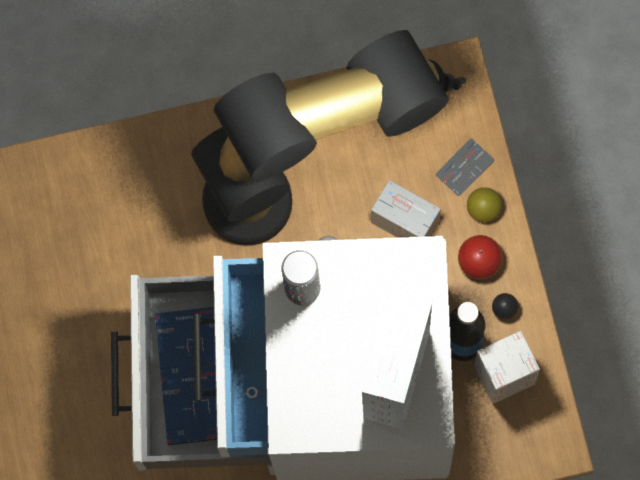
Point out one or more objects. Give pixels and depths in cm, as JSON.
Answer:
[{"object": "card", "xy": [465, 167], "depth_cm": 376.8}, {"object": "ball", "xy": [505, 306], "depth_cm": 366.9}]

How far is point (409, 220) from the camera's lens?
3664 mm

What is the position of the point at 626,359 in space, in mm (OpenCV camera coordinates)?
(570, 222, 4327)

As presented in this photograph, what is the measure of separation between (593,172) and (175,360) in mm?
1165

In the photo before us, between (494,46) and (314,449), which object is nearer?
(314,449)

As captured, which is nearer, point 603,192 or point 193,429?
point 193,429

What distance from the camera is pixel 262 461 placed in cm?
351.9

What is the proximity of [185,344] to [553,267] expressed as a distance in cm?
103.0

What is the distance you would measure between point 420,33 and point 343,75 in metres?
1.077

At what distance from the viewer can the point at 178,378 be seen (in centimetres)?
356.5

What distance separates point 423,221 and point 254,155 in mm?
390

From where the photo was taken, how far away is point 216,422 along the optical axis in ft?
11.638

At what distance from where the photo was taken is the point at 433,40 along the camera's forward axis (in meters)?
4.488

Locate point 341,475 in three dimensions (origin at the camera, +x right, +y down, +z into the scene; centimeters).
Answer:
(3.3, 36.2, 358.3)

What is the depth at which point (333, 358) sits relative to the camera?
3.380 meters

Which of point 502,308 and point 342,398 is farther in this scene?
point 502,308

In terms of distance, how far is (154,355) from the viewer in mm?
3593

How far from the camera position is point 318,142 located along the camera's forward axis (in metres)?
3.786
